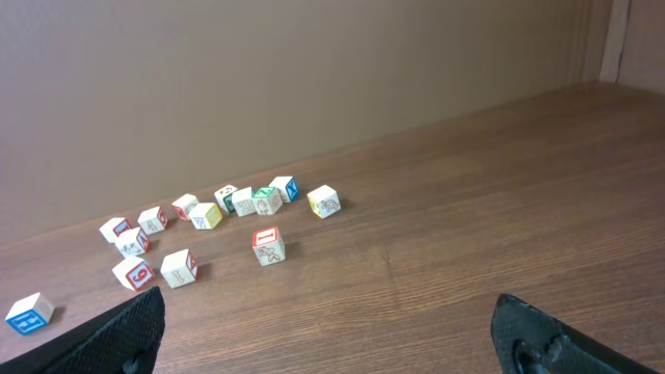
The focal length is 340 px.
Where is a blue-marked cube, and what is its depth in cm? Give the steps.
Pixel: (283, 183)
Endpoints: (277, 176), (295, 197)
Size in pixels = sqrt((295 - 277)^2 + (197 - 176)^2) = 28 px
True size ≈ 4.3 cm
Distance from the camera = focal length * true size / size in pixels = 340 * 4.3 / 28 = 52.2 cm
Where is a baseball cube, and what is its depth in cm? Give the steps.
Pixel: (179, 270)
Endpoints: (174, 254), (185, 284)
Size in pixels = sqrt((185 - 174)^2 + (284 - 254)^2) = 32 px
True size ≈ 3.9 cm
Distance from the camera = focal length * true size / size in pixels = 340 * 3.9 / 32 = 41.4 cm
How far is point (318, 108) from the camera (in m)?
0.592
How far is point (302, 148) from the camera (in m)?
0.627
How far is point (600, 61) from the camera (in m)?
0.601
